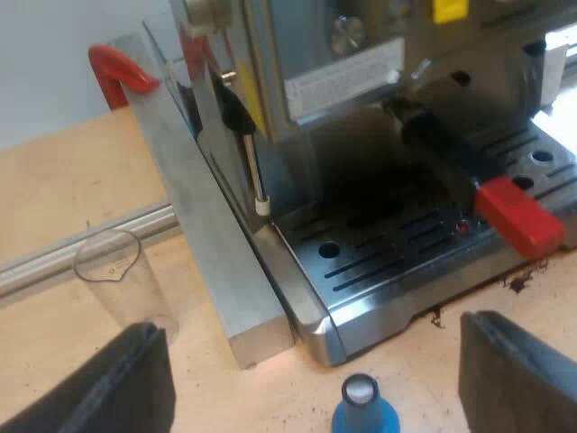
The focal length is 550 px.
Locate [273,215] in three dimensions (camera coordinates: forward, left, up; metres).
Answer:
(0.493, 0.020, 0.014)

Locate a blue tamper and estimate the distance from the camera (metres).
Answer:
(362,410), 0.363 metres

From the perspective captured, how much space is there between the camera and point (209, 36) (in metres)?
0.343

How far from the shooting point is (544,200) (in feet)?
1.543

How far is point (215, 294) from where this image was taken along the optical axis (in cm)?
46.1

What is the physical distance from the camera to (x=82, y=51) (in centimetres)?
77.5

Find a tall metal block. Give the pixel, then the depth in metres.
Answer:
(211, 244), 0.501 metres

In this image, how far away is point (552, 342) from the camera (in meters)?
0.444

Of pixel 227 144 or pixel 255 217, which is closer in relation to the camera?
pixel 227 144

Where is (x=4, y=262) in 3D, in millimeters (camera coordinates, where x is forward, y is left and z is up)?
(593, 314, -34)

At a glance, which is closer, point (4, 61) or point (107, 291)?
point (107, 291)

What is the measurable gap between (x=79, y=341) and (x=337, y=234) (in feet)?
0.852

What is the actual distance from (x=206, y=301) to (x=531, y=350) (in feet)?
1.470

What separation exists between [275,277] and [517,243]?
0.736 feet

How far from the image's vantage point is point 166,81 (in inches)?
27.07

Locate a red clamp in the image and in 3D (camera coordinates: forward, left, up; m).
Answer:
[117,72], at (0.708, 0.229, 0.203)

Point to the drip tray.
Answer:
(378,261)

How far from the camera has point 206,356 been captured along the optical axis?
0.481 metres

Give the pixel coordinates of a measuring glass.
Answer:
(122, 280)

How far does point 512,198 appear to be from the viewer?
29.4 cm

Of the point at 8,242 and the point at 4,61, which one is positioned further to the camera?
the point at 4,61

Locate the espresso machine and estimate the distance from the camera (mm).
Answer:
(361,63), 290 mm

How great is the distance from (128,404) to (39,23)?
0.768 m
